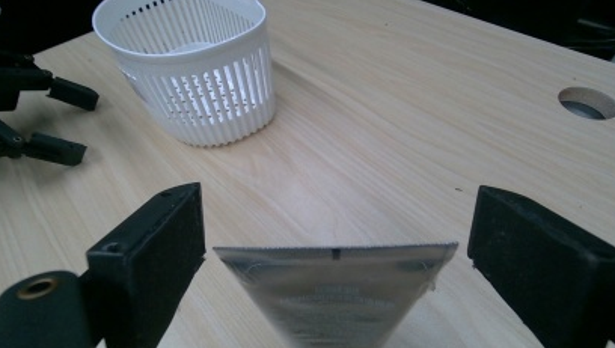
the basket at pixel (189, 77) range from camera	9.5 inches
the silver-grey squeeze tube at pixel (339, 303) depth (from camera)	3.8 inches
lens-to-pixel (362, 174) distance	11.0 inches
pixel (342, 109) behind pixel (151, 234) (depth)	10.4 inches
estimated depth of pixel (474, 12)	58.9 inches
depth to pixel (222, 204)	10.6 inches
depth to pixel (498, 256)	3.5 inches
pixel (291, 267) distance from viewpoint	3.3 inches
